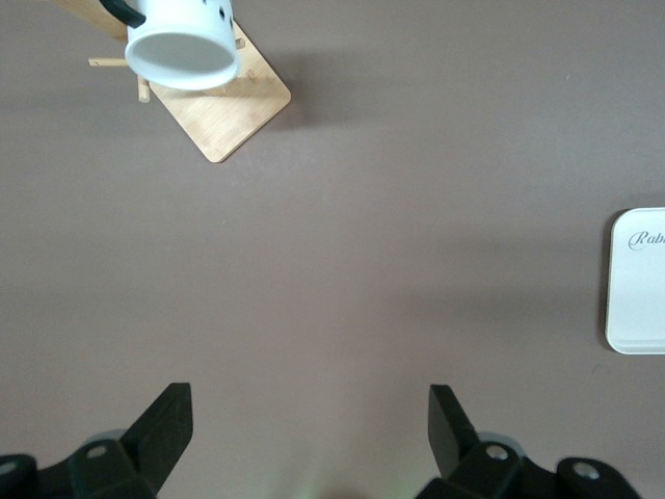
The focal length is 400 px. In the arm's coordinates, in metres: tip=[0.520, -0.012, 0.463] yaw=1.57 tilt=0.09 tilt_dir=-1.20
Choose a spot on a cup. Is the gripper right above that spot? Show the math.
Cup: at (181, 41)
Spot straight below the gripper: (355, 256)
Error right in the image ≈ -0.128 m
Error up in the image ≈ 0.218 m
Image right, in the arm's axes = (cos(yaw), sin(yaw)) = (cos(1.57), sin(1.57)) = (0.001, 1.000)
Image up, in the arm's axes = (-sin(yaw), cos(yaw)) = (-1.000, 0.001)
Move = error right × image right + error up × image up = -0.128 × (0.001, 1.000) + 0.218 × (-1.000, 0.001) = (-0.218, -0.128) m
Target = tip + move = (0.520, -0.012) + (-0.218, -0.128) = (0.302, -0.140) m
Length of the move = √((-0.218)² + (-0.128)²) = 0.253 m
Lined up (within 0.02 m)? 0.253 ≥ 0.02, so no
